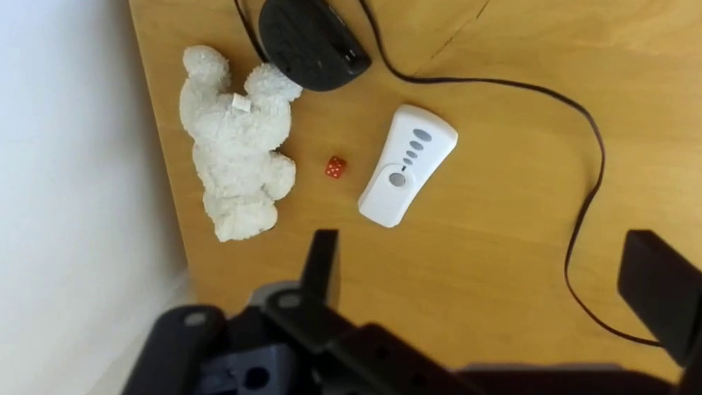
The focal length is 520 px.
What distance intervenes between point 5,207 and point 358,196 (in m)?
0.33

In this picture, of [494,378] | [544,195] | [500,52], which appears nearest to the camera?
[494,378]

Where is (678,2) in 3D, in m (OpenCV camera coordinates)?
(0.236, -0.140, 0.363)

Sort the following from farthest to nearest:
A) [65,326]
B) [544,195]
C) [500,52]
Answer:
1. [65,326]
2. [544,195]
3. [500,52]

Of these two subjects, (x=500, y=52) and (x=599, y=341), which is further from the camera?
(x=599, y=341)

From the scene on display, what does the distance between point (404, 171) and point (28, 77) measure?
1.166ft

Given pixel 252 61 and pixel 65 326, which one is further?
pixel 65 326

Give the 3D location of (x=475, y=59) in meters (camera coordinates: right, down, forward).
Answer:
(0.105, -0.116, 0.434)

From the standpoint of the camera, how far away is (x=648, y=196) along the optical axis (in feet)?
1.48

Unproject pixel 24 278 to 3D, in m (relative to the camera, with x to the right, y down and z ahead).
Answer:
(-0.326, 0.081, 0.542)

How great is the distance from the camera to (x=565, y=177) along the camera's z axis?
466 millimetres

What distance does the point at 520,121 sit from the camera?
0.45 meters

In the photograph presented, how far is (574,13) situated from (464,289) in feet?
1.02

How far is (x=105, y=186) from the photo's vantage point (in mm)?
616

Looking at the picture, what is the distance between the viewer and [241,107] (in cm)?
46.6

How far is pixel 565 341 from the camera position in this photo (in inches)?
22.62

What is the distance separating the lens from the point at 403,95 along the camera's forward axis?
0.47 metres

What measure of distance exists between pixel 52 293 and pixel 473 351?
479mm

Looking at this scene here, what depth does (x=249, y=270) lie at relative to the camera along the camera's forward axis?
674 millimetres

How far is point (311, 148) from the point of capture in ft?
1.76

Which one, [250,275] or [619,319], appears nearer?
[619,319]

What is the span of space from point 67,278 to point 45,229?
7.3cm

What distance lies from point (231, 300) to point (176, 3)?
0.39 meters
